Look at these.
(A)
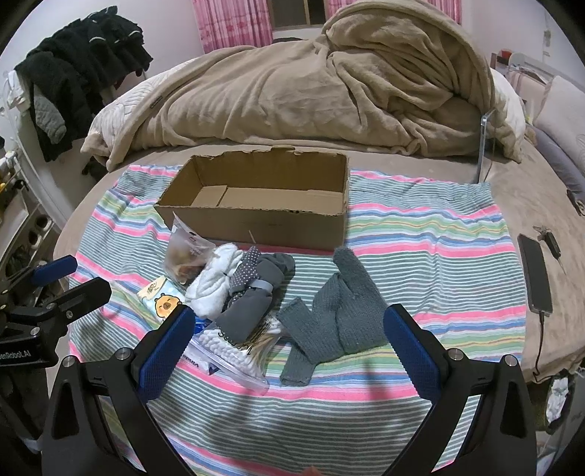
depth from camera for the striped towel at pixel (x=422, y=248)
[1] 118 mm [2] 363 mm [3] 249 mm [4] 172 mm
[3]
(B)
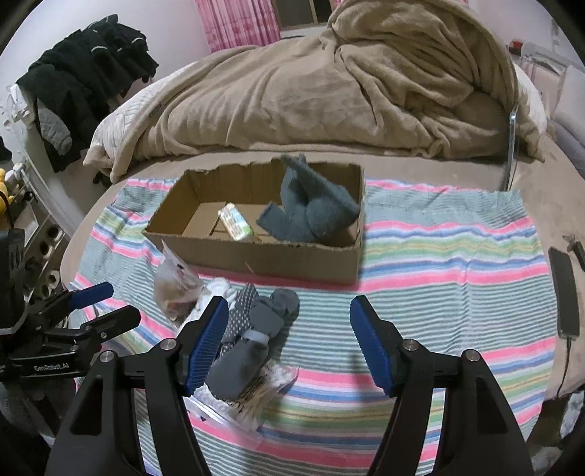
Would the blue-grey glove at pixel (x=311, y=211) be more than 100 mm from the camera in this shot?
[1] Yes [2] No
[1]
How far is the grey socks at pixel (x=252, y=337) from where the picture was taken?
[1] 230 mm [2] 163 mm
[2]
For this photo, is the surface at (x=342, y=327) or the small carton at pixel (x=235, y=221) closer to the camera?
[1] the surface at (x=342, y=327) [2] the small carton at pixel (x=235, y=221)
[1]
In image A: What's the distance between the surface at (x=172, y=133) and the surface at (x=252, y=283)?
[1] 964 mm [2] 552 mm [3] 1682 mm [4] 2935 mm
[2]
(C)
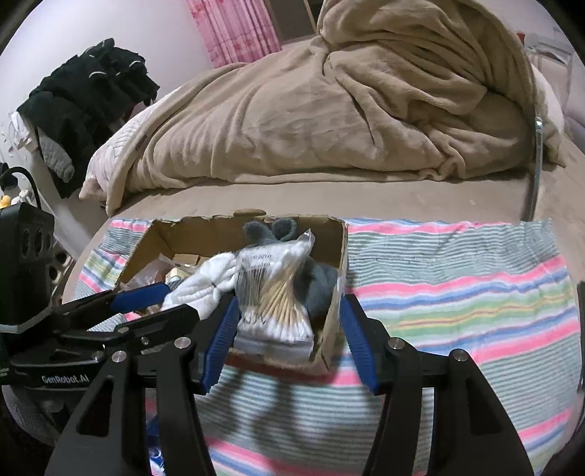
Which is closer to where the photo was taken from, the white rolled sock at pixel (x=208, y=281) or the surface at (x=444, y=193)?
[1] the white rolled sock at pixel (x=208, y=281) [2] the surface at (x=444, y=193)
[1]
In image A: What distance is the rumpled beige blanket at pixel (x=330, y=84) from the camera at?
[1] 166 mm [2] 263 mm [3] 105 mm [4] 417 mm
[4]
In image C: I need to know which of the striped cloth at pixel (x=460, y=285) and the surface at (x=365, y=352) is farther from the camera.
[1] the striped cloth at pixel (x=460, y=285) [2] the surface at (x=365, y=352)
[1]
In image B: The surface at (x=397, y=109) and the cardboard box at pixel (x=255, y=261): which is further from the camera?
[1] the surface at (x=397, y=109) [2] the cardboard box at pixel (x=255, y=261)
[1]
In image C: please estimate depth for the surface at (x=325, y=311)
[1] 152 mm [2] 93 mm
[1]
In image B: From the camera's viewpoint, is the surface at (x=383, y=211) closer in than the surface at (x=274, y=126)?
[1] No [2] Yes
[2]
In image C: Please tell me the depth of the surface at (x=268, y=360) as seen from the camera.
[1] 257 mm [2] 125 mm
[2]
